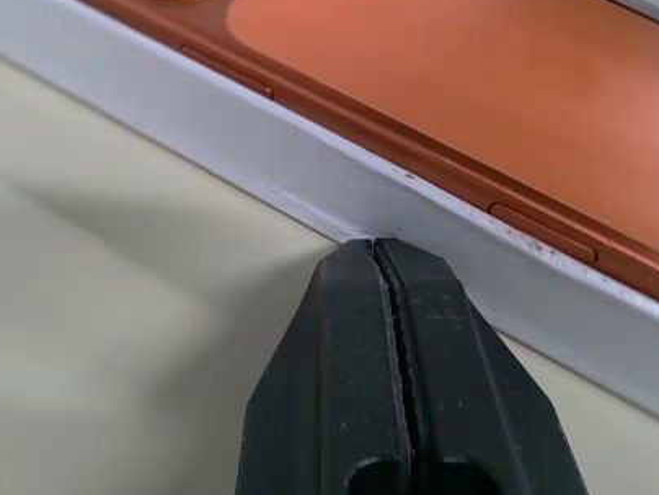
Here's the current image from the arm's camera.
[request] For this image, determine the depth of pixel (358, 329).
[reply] Close to 69 millimeters.
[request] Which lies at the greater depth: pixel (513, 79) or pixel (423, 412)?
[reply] pixel (513, 79)
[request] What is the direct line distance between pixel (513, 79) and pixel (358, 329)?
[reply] Looks like 59 millimeters.
